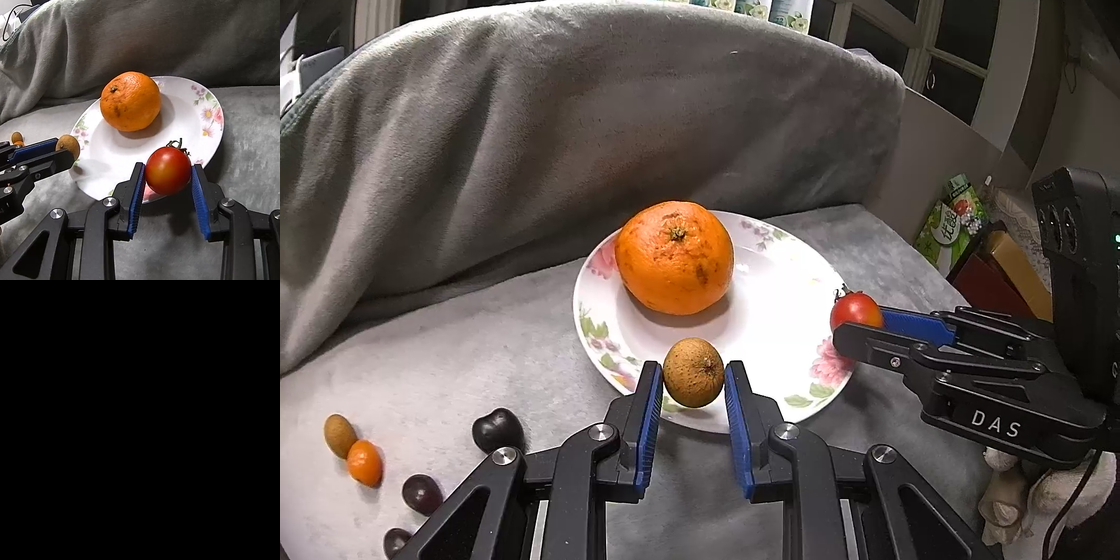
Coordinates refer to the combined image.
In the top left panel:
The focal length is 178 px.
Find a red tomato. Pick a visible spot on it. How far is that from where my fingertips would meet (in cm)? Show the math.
Where the fingertips would meet: pixel (167, 172), depth ≈ 12.9 cm
Red tomato: pixel (168, 170), depth ≈ 10.8 cm
Forward = object depth - fingertip depth = 10.8 - 12.9 = -2.1 cm
Right of the fingertips ≈ 0.0 cm
Down from the fingertips ≈ -0.7 cm
Straight-line distance = √(forward² + right² + down²) = √((-2.1)² + 0.0² + (-0.7)²) = 2.2 cm
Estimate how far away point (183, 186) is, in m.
0.111
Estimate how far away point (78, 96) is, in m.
0.322
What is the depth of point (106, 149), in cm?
20.6
